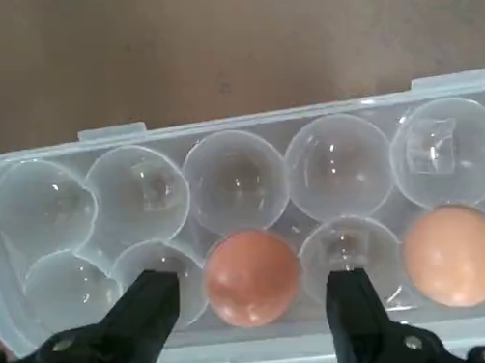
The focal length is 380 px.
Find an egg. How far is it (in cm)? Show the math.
Position in the image: (453, 249)
Endpoints: (454, 206), (454, 306)
Size in pixels = 306 - 206 = 100 px
Real size ≈ 4.2 cm
Depth = focal length × real size / size in pixels = 380 × 4.2 / 100 = 16.0 cm
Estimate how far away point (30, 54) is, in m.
0.19
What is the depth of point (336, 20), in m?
0.18
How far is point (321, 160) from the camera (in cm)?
17.8
